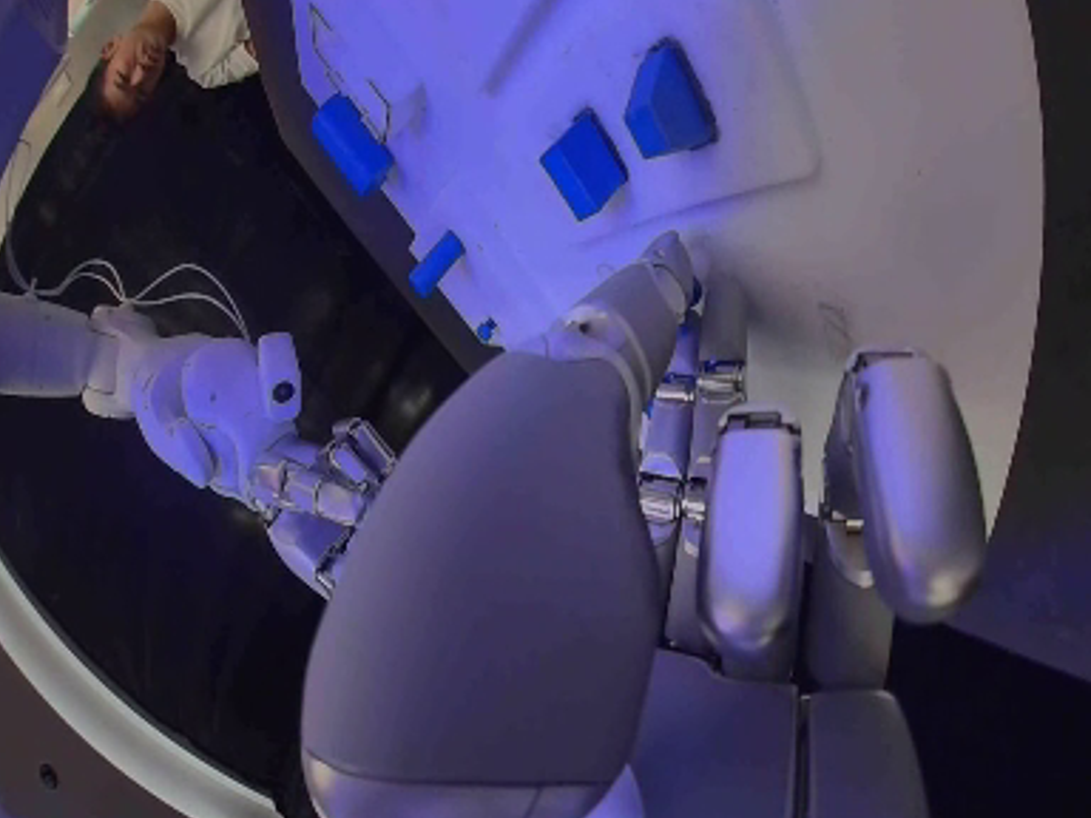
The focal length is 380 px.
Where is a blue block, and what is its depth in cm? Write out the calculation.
Pixel: (669, 112)
Endpoints: (642, 64), (686, 150)
Size in the image = sqrt((686 - 642)**2 + (150 - 64)**2) = 97 px
Real size ~ 2.0 cm
Depth = focal length * real size / size in the image = 380 * 2.0 / 97 = 7.8 cm
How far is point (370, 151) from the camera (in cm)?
20.7
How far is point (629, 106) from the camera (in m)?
0.076
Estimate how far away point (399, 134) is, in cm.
19.6
